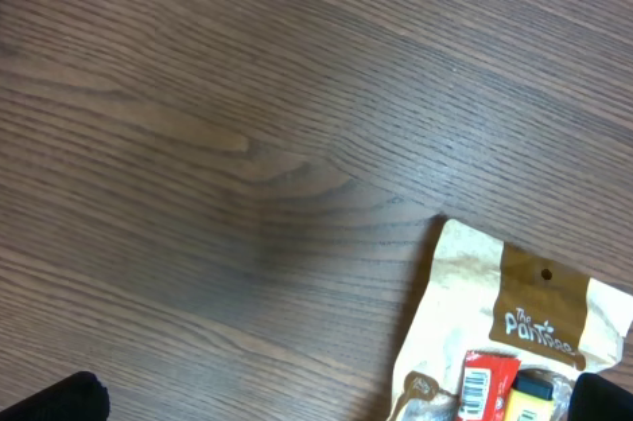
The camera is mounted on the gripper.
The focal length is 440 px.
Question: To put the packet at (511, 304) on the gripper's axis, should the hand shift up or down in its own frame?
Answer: down

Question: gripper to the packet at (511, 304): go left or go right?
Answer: right

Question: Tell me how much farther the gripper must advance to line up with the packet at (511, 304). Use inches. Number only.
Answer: 5.9

